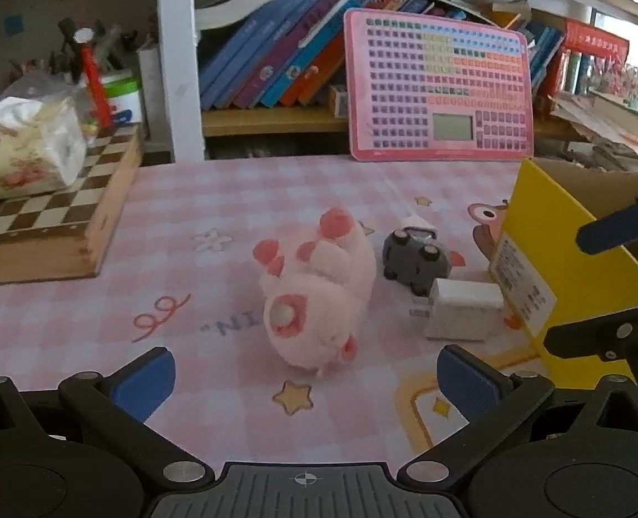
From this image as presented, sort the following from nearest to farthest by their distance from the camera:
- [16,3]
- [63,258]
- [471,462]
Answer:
1. [471,462]
2. [63,258]
3. [16,3]

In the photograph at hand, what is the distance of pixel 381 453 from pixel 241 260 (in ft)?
0.700

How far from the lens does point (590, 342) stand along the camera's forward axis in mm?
146

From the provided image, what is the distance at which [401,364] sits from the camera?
0.289 m

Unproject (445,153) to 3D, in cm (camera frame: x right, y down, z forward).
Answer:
(18.7, -15.4, 57.6)

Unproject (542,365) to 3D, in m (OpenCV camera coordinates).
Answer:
(0.176, 0.085, 0.286)

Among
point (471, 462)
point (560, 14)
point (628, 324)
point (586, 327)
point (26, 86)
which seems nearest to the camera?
point (471, 462)

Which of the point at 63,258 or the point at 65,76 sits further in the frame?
the point at 65,76

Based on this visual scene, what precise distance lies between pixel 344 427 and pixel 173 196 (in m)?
0.336

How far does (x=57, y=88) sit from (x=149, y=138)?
166mm

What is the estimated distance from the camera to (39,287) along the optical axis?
325 mm

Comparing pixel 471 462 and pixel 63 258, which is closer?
pixel 471 462

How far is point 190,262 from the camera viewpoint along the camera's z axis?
36.8 cm

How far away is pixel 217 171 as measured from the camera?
514mm

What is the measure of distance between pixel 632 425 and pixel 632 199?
0.395 meters

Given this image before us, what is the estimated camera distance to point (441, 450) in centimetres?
6.7

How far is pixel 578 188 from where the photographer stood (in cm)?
32.9

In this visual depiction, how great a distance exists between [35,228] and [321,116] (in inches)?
16.41

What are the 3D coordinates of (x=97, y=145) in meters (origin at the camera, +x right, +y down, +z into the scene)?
(-0.283, -0.145, 0.463)

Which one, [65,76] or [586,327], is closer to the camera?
[586,327]

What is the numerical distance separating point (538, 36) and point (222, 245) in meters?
0.681

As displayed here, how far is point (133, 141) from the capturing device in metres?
0.494

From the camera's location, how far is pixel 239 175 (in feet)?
1.660
